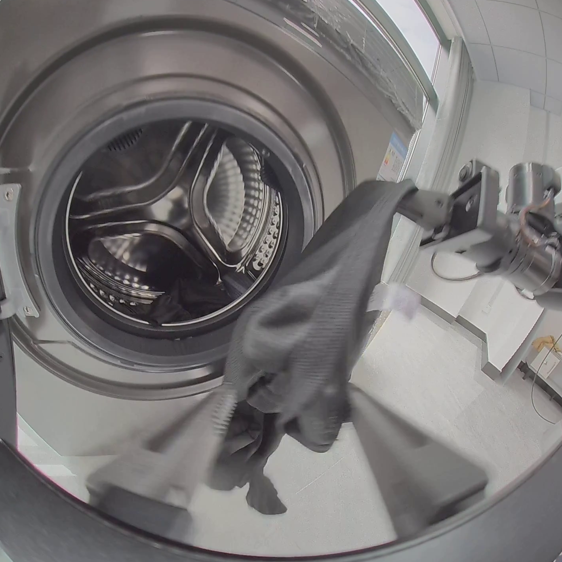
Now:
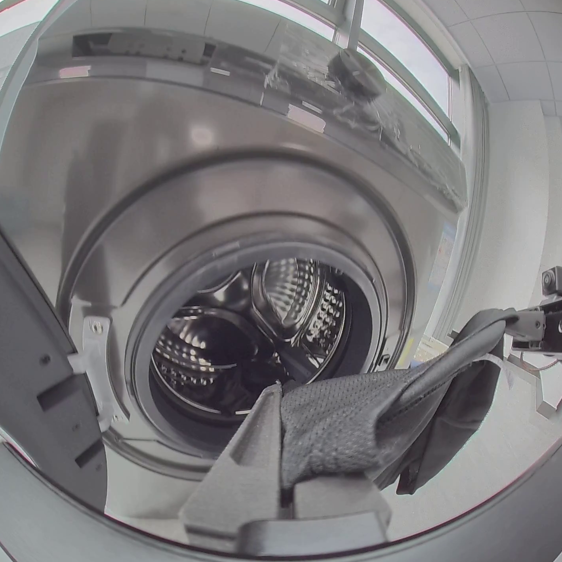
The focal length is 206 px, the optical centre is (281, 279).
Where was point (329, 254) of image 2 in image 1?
[249, 123]
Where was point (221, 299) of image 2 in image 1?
[164, 218]
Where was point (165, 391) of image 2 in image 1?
[85, 292]
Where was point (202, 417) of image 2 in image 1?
[127, 326]
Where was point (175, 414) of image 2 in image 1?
[93, 316]
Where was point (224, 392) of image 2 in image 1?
[157, 306]
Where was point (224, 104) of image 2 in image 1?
out of view
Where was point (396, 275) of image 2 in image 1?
[333, 171]
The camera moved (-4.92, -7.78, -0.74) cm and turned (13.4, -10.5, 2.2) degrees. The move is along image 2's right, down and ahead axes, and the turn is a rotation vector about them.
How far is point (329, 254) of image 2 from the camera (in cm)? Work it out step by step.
Match in image 1: (249, 123)
Lens distortion: too large to triangulate
Depth by eye ≈ 20.0 cm
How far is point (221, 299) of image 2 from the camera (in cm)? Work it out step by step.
Match in image 1: (164, 218)
Lens distortion: too large to triangulate
Depth by eye ≈ 46.6 cm
